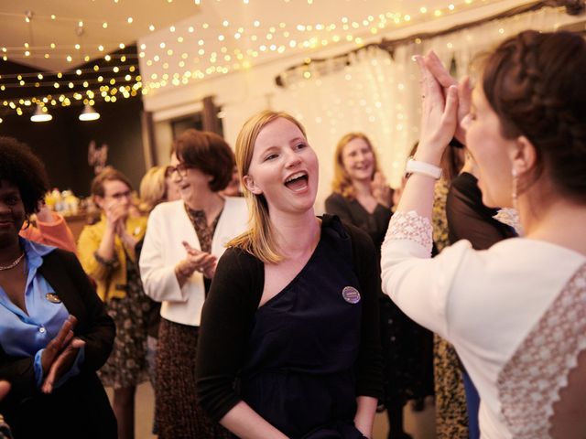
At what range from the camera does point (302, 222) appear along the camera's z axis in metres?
1.58

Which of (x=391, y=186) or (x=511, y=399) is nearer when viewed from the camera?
(x=511, y=399)

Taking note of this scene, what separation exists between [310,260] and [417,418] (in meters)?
2.61

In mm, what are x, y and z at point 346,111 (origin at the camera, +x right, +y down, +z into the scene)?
(515, -1043, 5328)

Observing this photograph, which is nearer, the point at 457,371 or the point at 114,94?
the point at 457,371

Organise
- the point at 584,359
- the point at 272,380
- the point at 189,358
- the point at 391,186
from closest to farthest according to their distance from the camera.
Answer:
1. the point at 584,359
2. the point at 272,380
3. the point at 189,358
4. the point at 391,186

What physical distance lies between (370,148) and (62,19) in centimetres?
255

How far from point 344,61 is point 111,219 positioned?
2.94 meters

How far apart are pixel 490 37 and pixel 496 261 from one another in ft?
12.4

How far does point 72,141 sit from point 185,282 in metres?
5.08

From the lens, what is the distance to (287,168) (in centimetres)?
154

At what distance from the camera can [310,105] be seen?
5586 millimetres

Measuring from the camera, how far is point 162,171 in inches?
145

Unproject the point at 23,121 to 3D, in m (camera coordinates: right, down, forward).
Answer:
(-1.95, -0.71, 4.00)

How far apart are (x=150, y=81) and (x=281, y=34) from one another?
72.0 inches

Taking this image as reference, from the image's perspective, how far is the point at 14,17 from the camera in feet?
11.8

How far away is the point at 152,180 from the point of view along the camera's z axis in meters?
3.67

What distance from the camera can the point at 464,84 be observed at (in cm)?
103

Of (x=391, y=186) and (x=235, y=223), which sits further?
(x=391, y=186)

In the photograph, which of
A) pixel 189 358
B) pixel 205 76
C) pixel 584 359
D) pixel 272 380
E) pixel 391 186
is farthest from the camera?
pixel 205 76

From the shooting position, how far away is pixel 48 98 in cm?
449

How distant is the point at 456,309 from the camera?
2.84 ft

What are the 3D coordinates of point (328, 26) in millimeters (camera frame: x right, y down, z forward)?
(333, -1828, 5230)
